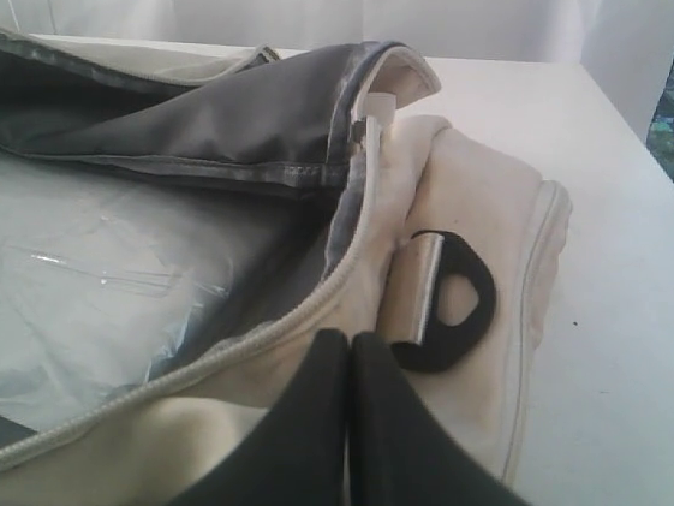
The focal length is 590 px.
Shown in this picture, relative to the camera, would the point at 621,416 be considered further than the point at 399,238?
Yes

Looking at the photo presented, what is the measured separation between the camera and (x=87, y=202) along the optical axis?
308 millimetres

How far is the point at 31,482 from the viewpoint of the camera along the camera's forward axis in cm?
13.5

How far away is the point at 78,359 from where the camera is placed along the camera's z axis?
226 millimetres

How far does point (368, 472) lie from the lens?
75 mm

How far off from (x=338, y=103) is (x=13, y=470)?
7.78 inches

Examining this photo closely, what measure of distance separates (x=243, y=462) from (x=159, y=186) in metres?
0.266

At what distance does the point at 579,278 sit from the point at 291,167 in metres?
0.197

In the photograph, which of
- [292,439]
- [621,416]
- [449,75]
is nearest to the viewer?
[292,439]

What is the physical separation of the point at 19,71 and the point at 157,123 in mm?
89

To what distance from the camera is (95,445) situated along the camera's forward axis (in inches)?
5.25

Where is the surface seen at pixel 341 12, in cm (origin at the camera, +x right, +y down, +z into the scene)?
(0.6, -30.9, 74.7)

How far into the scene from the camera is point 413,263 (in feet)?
0.609

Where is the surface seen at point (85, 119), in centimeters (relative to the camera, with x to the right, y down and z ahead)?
(-13.9, -7.4, 32.8)

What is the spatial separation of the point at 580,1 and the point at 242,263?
0.643 metres

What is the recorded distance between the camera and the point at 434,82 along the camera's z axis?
14.61 inches

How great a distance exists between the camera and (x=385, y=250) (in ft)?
0.610

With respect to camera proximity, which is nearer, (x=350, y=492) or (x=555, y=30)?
(x=350, y=492)

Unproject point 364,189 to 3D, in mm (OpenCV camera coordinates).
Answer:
(8, -19, 176)

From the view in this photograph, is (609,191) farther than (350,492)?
Yes

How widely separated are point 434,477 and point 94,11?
864mm

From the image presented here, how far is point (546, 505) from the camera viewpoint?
9.78 inches

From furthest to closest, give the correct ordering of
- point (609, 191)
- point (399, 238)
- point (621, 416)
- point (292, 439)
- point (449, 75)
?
point (449, 75) → point (609, 191) → point (621, 416) → point (399, 238) → point (292, 439)
